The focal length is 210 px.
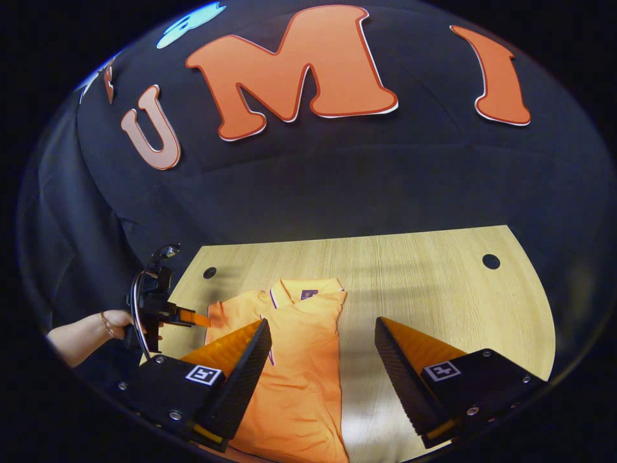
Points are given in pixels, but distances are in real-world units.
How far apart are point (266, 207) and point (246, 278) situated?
234 millimetres

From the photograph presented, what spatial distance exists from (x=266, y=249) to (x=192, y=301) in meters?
0.306

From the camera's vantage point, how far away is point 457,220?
1.449 ft

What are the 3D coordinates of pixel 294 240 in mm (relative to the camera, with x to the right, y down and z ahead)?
(-43, 33, 646)

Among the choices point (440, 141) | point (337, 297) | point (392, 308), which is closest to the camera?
point (440, 141)

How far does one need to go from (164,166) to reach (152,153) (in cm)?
6.5

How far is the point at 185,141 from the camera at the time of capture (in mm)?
400

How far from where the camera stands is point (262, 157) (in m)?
0.419

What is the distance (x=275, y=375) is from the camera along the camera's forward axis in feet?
0.953

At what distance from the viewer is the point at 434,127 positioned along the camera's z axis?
10.96 inches

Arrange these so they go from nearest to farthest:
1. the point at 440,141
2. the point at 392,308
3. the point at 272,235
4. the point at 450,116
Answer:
the point at 450,116
the point at 440,141
the point at 392,308
the point at 272,235

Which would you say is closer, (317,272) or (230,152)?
(230,152)

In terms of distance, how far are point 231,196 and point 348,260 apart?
0.368 metres

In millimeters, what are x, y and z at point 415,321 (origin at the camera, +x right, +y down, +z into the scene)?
(203, 193, 322)

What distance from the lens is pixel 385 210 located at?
0.476m

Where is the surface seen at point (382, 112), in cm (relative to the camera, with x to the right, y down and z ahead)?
(12.4, -23.6, 28.7)

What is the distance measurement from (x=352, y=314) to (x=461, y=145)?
0.447 meters

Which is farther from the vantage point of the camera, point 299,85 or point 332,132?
point 332,132

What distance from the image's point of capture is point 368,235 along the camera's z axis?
1.851ft

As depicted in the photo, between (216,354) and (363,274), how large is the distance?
0.419m

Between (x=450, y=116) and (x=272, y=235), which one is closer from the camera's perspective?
(x=450, y=116)

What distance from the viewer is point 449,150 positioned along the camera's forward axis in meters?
0.305

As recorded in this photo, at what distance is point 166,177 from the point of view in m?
0.507
